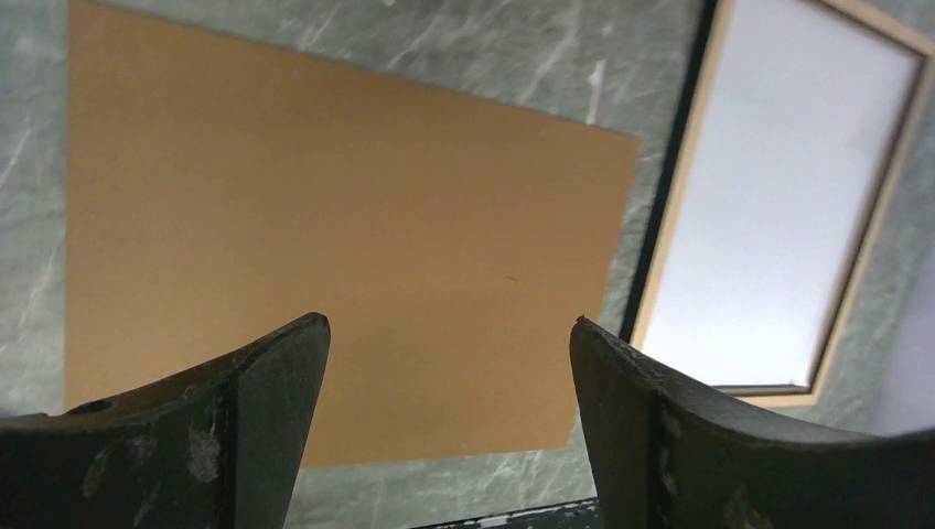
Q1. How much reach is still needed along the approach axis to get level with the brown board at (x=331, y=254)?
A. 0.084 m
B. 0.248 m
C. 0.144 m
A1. C.

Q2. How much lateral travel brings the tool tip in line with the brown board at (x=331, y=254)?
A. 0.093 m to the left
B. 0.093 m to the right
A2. A.

